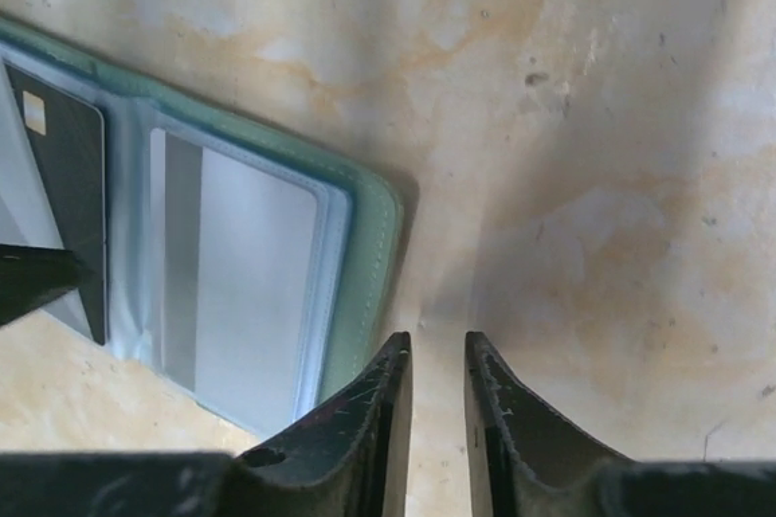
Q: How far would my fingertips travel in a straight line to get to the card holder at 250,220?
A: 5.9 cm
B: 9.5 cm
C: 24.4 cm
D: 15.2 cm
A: A: 5.9 cm
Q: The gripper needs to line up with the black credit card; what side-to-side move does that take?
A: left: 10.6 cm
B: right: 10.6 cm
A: A: left: 10.6 cm
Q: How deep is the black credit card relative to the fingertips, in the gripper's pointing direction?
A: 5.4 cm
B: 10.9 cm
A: A: 5.4 cm
